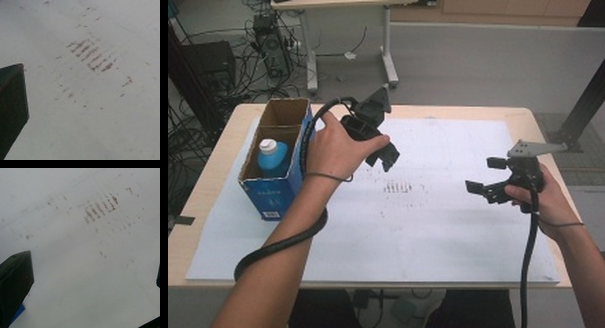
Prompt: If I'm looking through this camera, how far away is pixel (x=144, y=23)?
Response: It's about 37.4 cm away.

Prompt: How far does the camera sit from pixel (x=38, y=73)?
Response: Approximately 36.7 cm.

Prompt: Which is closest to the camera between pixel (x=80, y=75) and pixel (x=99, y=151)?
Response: Pretty sure it's pixel (x=99, y=151).

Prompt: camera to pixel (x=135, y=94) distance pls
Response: Roughly 30.5 cm.

